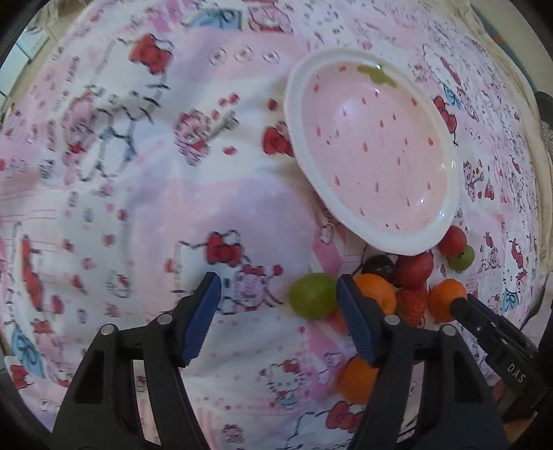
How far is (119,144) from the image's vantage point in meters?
0.12

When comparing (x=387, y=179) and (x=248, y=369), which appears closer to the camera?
(x=248, y=369)

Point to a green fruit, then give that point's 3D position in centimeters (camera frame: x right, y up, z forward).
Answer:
[311, 294], at (2.0, -4.4, 12.3)

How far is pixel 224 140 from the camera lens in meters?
0.14

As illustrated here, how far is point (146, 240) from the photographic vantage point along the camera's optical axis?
0.360 ft

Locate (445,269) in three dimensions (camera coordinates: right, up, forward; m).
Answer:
(0.179, -0.050, 0.171)

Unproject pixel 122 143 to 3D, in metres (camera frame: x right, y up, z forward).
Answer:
(-0.114, 0.058, 0.118)

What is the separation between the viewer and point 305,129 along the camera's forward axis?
0.470 ft

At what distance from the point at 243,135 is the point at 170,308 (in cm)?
12.5

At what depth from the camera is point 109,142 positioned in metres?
0.11

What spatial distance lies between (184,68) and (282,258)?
16.2cm

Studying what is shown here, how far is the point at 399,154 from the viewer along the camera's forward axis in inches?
6.99

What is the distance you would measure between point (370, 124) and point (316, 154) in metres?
0.08

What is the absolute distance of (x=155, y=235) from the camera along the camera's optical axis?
111mm

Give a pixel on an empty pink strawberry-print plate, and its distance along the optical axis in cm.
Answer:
[450, 194], 16.6 cm

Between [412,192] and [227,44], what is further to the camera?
[412,192]

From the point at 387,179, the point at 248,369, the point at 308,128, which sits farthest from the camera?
the point at 387,179

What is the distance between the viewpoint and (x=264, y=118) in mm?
141

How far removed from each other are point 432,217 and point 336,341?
0.464 feet
